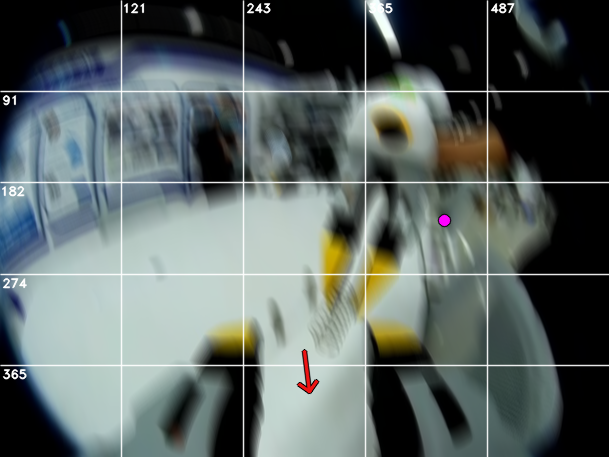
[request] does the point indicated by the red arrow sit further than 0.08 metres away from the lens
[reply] Yes.
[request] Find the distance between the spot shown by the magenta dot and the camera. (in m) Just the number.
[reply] 1.05
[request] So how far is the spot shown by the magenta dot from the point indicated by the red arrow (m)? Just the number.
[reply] 1.22
